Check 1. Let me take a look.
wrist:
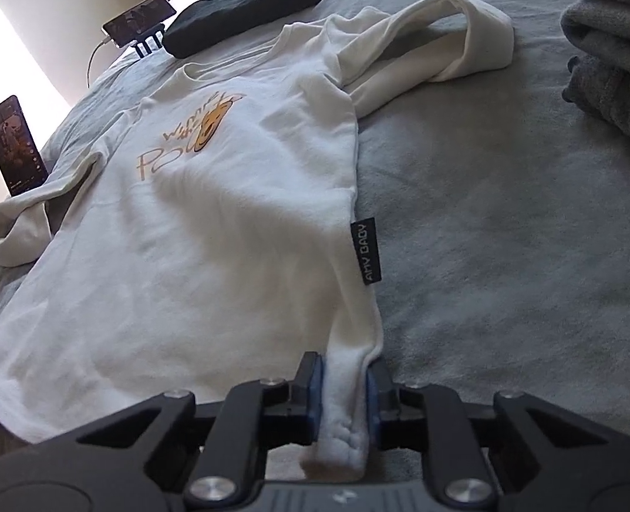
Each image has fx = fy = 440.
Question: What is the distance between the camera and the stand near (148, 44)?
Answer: about 0.835 m

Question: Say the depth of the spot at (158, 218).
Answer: about 0.314 m

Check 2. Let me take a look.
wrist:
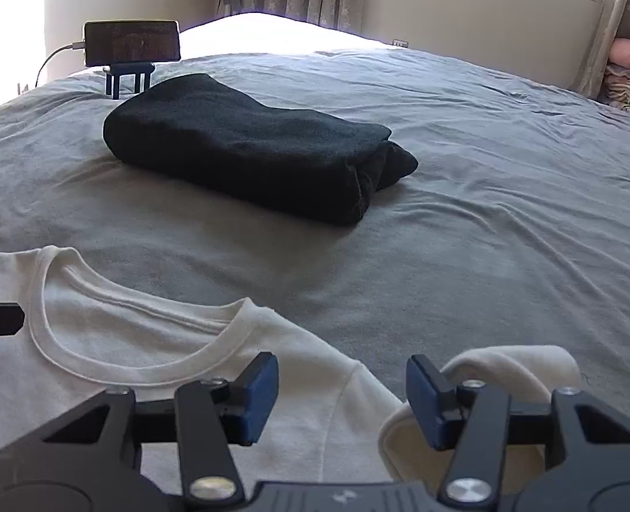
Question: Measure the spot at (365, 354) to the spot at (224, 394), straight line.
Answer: about 0.156 m

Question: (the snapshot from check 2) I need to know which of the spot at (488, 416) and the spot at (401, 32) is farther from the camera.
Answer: the spot at (401, 32)

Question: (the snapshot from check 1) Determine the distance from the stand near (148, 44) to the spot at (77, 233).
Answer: about 0.654 m

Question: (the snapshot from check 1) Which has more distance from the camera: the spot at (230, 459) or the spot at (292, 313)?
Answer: the spot at (292, 313)

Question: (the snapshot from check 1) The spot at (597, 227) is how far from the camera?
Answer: about 0.161 m

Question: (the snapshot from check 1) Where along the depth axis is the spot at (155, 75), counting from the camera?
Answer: about 0.643 m

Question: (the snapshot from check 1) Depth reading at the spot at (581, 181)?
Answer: about 0.179 m

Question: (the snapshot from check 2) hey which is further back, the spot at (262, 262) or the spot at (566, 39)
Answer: the spot at (566, 39)

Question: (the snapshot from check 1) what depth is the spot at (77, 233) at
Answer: about 0.376 m

